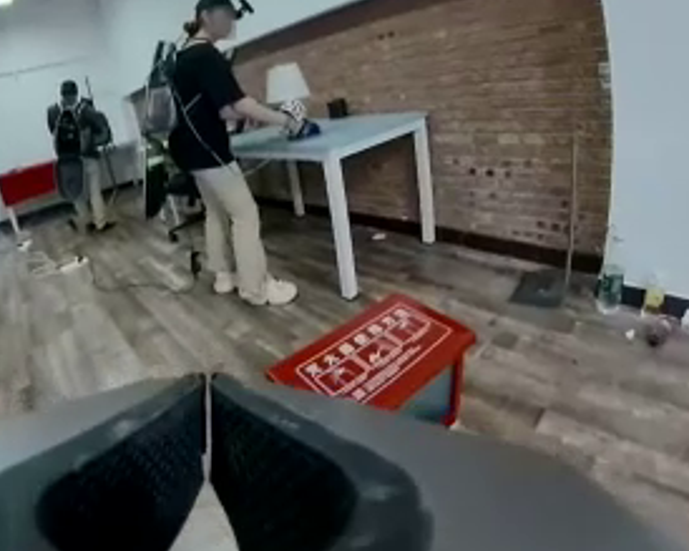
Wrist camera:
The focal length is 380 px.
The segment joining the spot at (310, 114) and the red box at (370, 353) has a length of 218 centimeters.
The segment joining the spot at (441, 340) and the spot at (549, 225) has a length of 140 centimeters.
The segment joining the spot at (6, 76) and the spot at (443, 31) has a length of 509 centimeters.
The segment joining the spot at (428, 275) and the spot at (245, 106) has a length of 120 centimeters.
